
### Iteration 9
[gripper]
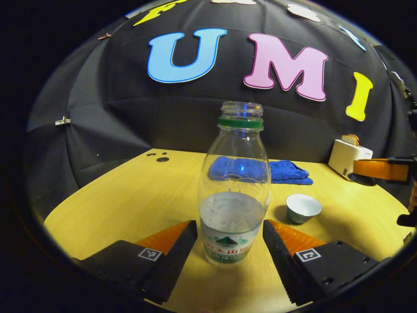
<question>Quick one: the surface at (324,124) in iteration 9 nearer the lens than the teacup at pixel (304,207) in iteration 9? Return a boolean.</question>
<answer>false</answer>
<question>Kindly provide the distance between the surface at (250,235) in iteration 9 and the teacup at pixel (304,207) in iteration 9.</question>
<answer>8 inches</answer>

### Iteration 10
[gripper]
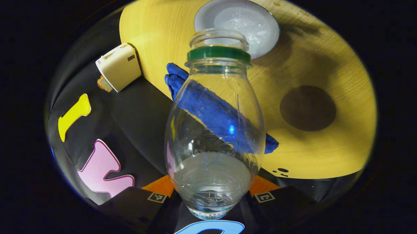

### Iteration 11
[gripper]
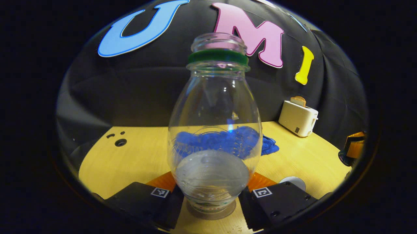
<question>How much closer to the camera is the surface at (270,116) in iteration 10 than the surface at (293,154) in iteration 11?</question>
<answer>2 inches</answer>
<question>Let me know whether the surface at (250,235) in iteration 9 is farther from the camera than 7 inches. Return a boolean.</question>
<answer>false</answer>

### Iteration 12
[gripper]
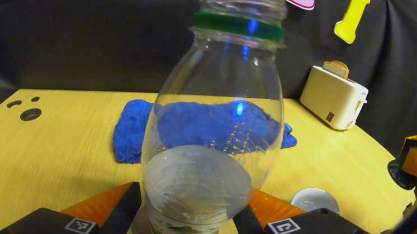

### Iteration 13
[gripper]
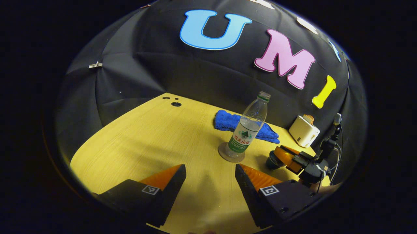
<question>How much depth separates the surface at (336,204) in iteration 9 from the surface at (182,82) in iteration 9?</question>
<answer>7 inches</answer>
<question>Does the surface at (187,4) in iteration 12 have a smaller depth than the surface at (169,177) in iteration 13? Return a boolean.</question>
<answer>false</answer>
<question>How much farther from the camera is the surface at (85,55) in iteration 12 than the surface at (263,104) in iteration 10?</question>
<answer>4 inches</answer>
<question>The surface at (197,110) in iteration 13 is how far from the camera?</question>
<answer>21 inches</answer>
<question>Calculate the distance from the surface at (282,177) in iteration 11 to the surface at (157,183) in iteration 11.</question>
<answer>11 inches</answer>
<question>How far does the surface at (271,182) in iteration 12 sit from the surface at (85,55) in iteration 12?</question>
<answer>18 inches</answer>
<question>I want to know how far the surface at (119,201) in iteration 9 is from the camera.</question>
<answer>11 inches</answer>
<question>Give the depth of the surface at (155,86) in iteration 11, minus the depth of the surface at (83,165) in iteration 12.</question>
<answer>4 inches</answer>
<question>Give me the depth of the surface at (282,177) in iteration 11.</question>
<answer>7 inches</answer>
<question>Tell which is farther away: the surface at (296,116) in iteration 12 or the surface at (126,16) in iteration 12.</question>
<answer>the surface at (296,116) in iteration 12</answer>
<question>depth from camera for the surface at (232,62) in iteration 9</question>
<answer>15 inches</answer>
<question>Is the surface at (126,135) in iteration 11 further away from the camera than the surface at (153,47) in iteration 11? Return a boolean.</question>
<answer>true</answer>
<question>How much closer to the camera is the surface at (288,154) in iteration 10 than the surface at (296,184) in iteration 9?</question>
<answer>5 inches</answer>
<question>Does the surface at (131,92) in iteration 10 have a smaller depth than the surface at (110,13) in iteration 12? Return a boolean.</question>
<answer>false</answer>
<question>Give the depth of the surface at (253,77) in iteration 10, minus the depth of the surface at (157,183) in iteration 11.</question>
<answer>4 inches</answer>
